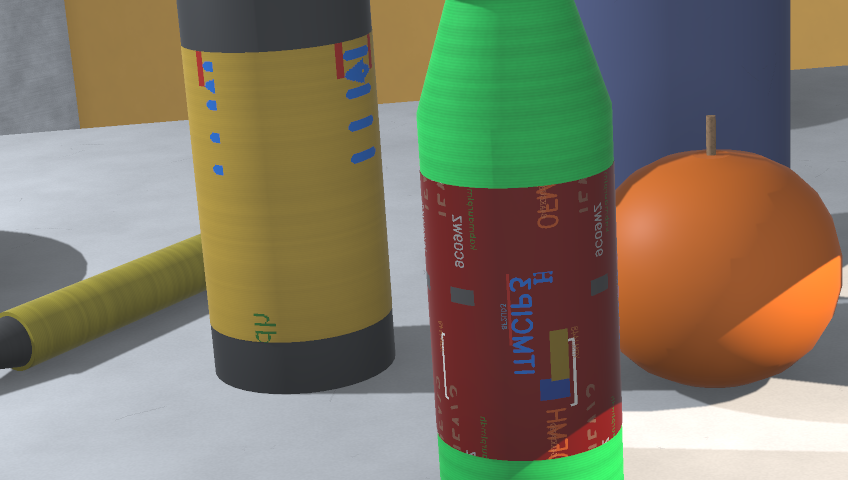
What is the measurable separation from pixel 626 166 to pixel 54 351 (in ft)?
0.58

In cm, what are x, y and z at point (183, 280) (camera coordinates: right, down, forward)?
(-7.7, 1.3, 51.2)

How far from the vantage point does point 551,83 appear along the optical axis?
0.33m

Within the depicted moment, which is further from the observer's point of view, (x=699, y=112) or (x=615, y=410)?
(x=699, y=112)

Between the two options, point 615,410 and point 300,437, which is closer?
point 615,410

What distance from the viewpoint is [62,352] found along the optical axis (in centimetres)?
47.5

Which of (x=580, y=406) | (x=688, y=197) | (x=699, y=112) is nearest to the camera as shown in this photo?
(x=580, y=406)

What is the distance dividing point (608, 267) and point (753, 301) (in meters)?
0.06

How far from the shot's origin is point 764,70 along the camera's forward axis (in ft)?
1.56

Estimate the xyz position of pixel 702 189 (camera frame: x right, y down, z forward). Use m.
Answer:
(0.069, -0.013, 0.397)

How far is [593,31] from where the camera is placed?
0.47 metres

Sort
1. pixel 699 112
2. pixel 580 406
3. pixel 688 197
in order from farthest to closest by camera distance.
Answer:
1. pixel 699 112
2. pixel 688 197
3. pixel 580 406

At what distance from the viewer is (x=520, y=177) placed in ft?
1.08

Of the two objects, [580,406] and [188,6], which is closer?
[580,406]

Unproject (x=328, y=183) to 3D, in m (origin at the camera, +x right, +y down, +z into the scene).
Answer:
(-0.025, -0.015, 0.423)

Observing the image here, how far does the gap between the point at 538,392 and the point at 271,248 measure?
0.357ft

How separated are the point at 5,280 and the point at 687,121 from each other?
0.24m

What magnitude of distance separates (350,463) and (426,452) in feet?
0.06

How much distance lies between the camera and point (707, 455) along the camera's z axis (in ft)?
1.25

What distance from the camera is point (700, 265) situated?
15.35 inches

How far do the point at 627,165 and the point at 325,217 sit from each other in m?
0.10

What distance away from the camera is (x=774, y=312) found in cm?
39.2

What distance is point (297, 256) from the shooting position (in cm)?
42.6
